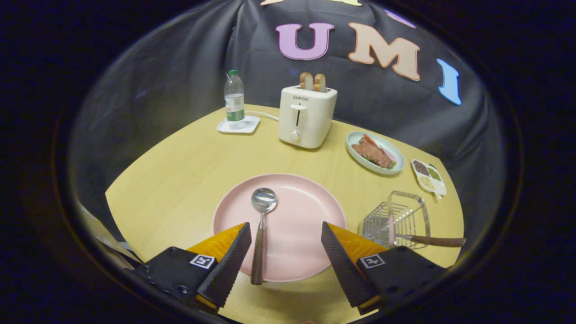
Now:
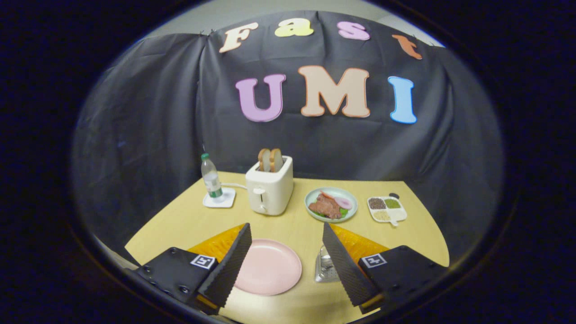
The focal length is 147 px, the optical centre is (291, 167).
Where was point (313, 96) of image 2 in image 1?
[363, 46]
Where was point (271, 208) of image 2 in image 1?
[306, 136]
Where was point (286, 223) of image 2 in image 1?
[322, 162]
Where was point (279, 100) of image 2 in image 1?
[324, 42]
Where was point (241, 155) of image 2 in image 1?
[272, 92]
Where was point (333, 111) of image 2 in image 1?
[383, 64]
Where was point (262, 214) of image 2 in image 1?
[292, 146]
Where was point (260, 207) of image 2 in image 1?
[293, 132]
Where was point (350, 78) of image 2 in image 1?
[402, 45]
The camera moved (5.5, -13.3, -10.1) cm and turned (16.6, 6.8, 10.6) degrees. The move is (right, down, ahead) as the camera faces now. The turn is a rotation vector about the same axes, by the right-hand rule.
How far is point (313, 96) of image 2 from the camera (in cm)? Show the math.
Same point in image 1: (363, 46)
Lens distortion: too large to triangulate
Estimated depth ≈ 66.5 cm
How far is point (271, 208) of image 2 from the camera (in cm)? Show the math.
Same point in image 1: (306, 136)
Lens distortion: too large to triangulate
Estimated depth ≈ 47.5 cm
